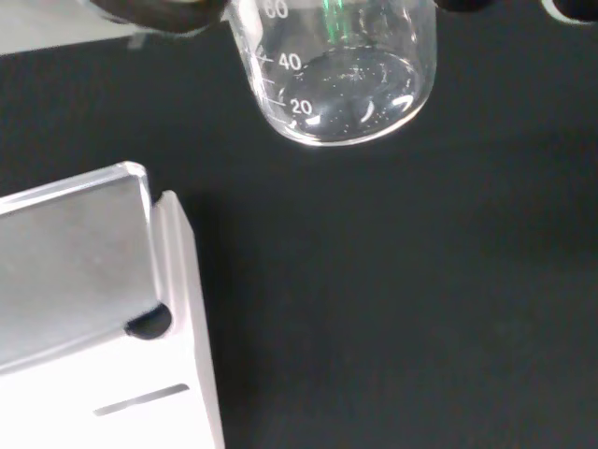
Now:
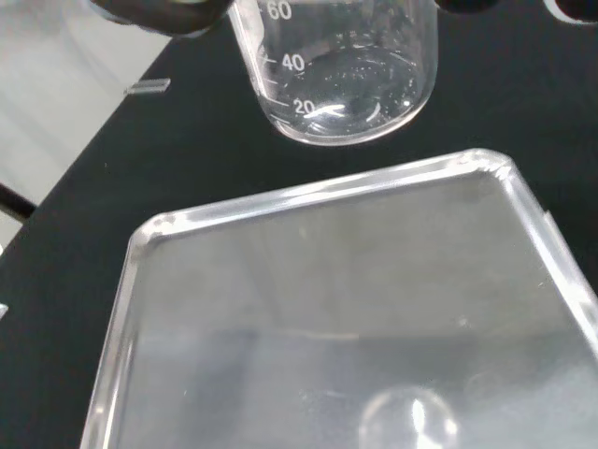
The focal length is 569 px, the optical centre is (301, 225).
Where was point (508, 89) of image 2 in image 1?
[202, 115]
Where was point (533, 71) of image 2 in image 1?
[220, 101]
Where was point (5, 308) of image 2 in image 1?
out of view
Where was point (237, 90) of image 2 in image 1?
[13, 124]
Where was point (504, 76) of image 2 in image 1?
[201, 105]
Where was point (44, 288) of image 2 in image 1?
out of view
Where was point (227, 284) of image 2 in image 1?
out of view
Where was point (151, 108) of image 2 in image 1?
out of view
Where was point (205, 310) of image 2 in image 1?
out of view
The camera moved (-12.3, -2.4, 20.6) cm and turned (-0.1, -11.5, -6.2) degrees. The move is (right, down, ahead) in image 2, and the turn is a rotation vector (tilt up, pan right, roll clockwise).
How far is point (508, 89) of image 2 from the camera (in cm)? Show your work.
Same point in image 1: (202, 115)
Lens distortion: small
Corrected for the turn = (202, 115) rotated by (0.1, 11.5, 6.2) degrees = (329, 112)
Parallax in x = 329 - 508 = -179 px
Pixels from centre = 329 - 301 = 28 px
Depth = (focal length · move right - pixels from centre · move ahead) / parallax = (569 · (-12.3) - 28 · 20.6) / (-179) = (-6998.7 - 576.8) / (-179) = -7575.5 / (-179) = 42.3 cm
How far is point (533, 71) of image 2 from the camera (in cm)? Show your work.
Same point in image 1: (220, 101)
Lens distortion: small
Corrected for the turn = (220, 101) rotated by (0.1, 11.5, 6.2) degrees = (348, 99)
Parallax in x = 348 - 533 = -185 px
Pixels from centre = 348 - 301 = 47 px
Depth = (focal length · move right - pixels from centre · move ahead) / parallax = (569 · (-12.3) - 47 · 20.6) / (-185) = (-6998.7 - 968.2) / (-185) = -7966.9 / (-185) = 43.1 cm
